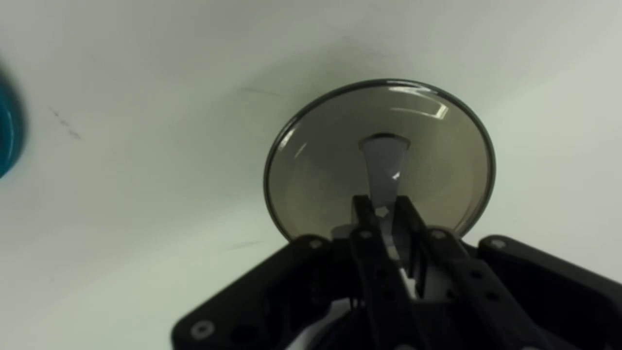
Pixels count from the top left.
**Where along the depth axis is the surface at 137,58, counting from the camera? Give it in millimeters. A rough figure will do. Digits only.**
213

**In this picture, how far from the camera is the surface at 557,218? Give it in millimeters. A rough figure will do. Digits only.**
241

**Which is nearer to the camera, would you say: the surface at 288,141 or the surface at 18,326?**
surface at 288,141

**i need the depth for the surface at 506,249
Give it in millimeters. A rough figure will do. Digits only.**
116

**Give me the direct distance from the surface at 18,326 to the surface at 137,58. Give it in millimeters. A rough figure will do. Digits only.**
229

